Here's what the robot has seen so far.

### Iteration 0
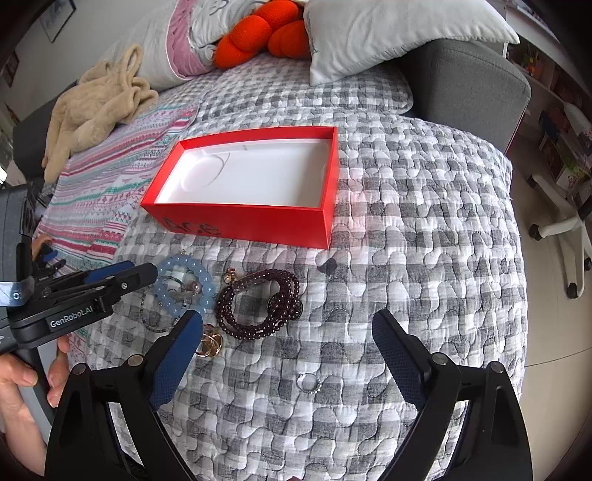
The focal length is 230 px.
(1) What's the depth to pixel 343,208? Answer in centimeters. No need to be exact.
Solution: Around 21 cm

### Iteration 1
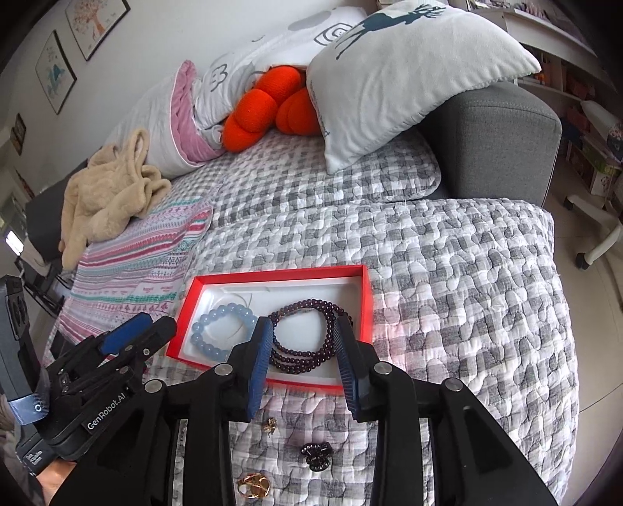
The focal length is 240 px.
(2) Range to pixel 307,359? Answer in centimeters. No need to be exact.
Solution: Around 17 cm
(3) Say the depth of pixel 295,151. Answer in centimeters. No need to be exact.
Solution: Around 52 cm
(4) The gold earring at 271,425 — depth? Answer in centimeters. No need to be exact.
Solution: Around 17 cm

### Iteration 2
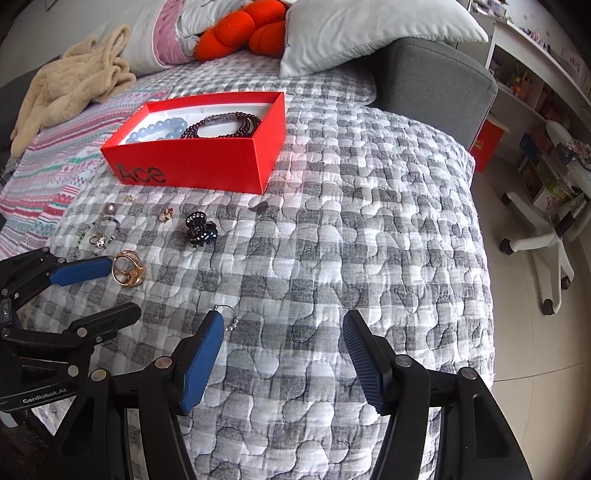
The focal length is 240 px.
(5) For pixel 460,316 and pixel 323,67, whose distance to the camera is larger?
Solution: Pixel 323,67
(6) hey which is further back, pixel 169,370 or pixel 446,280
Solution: Pixel 446,280
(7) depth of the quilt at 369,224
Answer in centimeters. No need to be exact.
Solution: Around 18 cm

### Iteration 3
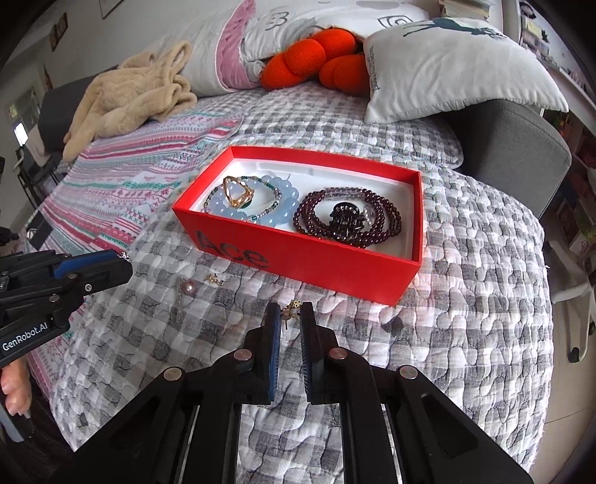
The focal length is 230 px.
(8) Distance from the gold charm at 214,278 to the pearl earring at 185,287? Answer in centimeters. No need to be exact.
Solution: Around 3 cm
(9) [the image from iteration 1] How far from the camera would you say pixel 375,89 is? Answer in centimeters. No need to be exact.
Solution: Around 26 cm
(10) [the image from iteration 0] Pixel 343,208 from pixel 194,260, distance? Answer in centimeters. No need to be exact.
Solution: Around 15 cm
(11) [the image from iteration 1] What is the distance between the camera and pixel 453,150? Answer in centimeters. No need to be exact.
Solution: Around 26 cm
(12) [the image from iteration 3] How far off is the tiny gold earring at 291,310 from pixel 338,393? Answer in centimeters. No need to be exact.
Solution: Around 10 cm
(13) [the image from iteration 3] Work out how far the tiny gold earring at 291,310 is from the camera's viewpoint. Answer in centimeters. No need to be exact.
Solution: Around 17 cm
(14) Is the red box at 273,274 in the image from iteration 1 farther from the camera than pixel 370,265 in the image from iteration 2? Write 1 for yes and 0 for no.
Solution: 1
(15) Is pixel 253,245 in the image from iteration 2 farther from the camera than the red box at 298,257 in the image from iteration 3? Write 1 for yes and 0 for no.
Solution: 1
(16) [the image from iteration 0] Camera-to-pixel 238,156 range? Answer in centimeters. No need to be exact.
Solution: Around 22 cm
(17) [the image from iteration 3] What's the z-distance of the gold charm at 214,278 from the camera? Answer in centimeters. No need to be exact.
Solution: Around 19 cm
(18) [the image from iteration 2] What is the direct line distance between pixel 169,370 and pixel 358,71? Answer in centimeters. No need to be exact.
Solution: Around 62 cm
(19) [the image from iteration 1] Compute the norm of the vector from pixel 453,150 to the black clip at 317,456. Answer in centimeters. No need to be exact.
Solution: Around 38 cm
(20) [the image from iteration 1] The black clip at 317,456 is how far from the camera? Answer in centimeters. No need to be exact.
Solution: Around 13 cm
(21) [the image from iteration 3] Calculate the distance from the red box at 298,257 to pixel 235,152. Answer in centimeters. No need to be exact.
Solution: Around 14 cm
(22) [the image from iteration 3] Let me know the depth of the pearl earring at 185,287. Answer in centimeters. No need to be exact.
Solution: Around 18 cm
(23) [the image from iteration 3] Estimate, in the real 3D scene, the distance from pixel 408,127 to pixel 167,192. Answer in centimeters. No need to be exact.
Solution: Around 45 cm
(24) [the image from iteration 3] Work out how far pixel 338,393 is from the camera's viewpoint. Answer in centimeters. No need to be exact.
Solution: Around 7 cm
